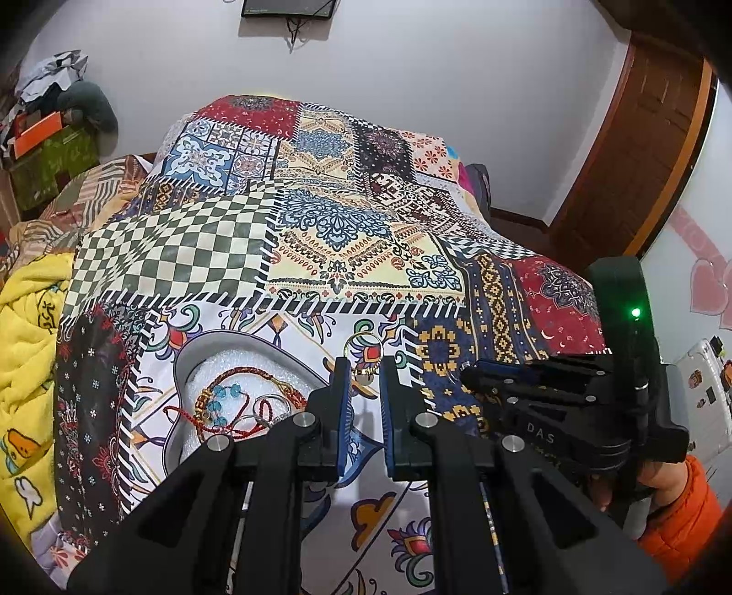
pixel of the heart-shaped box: (192, 362)
